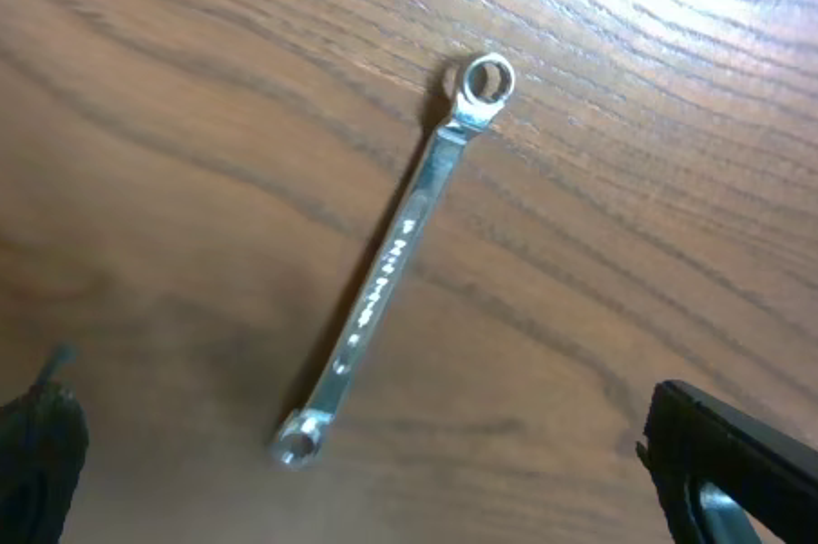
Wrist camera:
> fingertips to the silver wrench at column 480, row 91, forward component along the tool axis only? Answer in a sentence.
In the gripper's forward direction, the gap from the tips to the silver wrench at column 480, row 91 measures 9.9 cm.
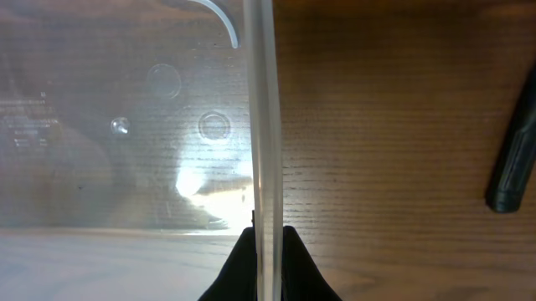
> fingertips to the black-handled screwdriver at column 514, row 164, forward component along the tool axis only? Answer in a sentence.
In the gripper's forward direction, the gap from the tips to the black-handled screwdriver at column 514, row 164 measures 6.8 cm.
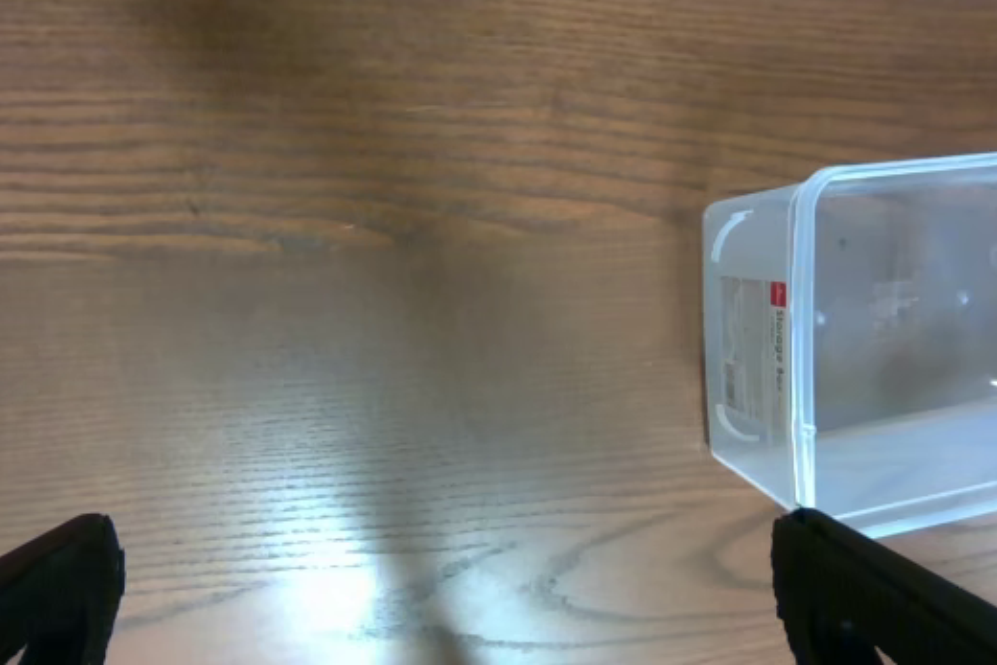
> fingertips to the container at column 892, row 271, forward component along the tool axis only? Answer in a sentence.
In the gripper's forward direction, the gap from the tips to the container at column 892, row 271 measures 31.7 cm.
